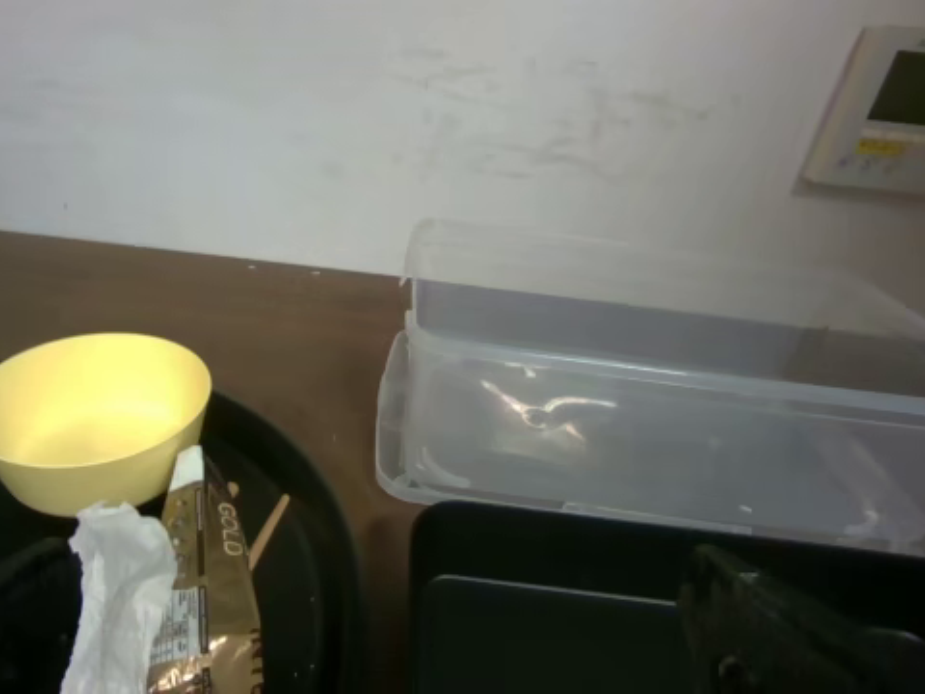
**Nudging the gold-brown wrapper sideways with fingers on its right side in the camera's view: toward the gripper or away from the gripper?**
Away from the gripper

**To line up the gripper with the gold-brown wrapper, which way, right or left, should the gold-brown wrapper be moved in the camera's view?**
Right

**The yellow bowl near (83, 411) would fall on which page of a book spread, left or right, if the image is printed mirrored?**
Right

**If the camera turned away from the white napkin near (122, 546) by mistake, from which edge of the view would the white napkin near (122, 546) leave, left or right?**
Left

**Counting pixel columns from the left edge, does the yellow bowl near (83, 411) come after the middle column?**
No

